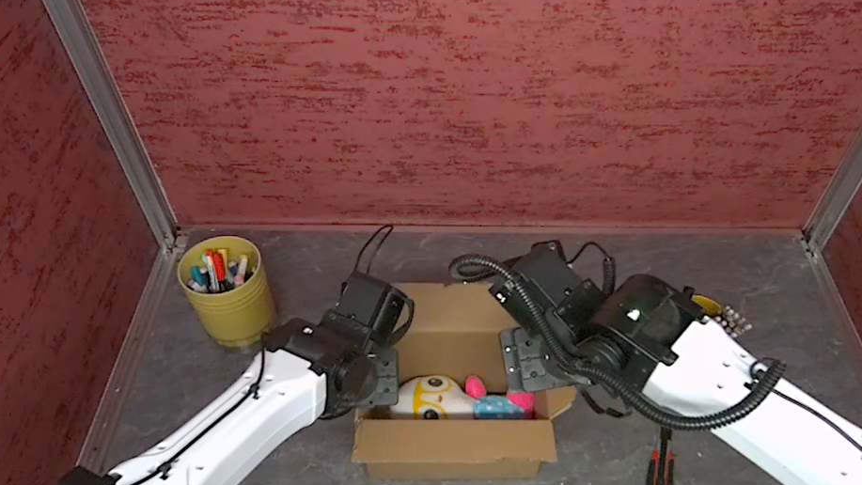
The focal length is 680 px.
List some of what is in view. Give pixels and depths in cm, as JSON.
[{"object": "yellow pen cup", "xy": [225, 276], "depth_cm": 100.7}]
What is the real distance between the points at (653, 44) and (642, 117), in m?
0.12
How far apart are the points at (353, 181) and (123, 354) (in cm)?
47.8
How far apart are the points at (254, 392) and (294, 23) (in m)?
0.62
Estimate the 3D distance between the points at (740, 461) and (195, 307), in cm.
80.7
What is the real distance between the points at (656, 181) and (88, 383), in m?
0.97
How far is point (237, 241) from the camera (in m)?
1.00
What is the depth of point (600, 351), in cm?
50.6
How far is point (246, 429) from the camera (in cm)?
51.9
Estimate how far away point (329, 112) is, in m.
1.06
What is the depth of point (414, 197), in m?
1.20
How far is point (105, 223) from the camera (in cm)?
107.2
